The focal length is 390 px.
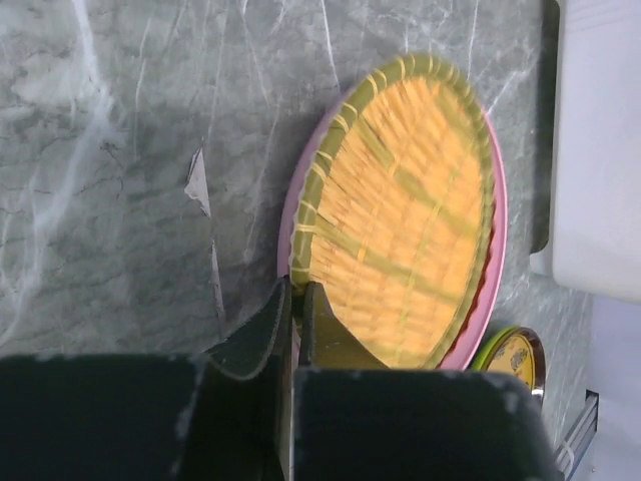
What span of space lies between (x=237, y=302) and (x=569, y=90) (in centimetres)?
33.5

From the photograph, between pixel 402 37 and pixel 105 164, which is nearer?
pixel 105 164

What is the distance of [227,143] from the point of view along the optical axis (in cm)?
16.2

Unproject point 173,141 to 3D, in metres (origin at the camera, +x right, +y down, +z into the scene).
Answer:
(-0.055, -0.038, 0.147)

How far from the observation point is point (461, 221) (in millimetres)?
247

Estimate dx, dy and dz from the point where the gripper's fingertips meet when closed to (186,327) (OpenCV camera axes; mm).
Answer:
(-48, 16, 9)

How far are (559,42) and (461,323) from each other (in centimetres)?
26.5

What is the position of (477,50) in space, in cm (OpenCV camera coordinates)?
(11.6, -14.1, 28.4)

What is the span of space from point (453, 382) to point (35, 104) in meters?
0.140

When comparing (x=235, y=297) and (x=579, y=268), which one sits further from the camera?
(x=579, y=268)

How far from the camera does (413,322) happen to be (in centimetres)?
23.0

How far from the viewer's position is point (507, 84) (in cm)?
32.2

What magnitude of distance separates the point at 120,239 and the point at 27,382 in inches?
4.56

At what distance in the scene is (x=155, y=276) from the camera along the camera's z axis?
14.8cm

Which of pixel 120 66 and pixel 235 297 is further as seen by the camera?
pixel 235 297

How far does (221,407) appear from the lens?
45 millimetres

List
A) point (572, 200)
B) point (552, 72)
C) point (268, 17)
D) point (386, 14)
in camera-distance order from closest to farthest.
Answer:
point (268, 17)
point (386, 14)
point (572, 200)
point (552, 72)

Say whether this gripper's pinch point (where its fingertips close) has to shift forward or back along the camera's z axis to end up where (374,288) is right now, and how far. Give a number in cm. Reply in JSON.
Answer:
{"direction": "forward", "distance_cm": 5.7}

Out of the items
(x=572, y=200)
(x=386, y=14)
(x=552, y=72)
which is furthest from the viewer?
(x=552, y=72)

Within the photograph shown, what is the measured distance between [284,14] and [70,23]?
88 mm

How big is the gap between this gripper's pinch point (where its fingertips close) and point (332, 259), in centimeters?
3.6

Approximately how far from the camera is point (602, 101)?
314mm

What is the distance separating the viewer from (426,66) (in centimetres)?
19.1

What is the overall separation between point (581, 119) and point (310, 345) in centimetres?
35.4

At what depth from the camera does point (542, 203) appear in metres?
0.402

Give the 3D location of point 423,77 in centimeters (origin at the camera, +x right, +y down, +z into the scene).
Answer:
(5.2, -8.2, 19.4)

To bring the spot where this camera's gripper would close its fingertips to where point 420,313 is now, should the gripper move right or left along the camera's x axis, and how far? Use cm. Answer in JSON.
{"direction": "right", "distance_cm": 6.6}
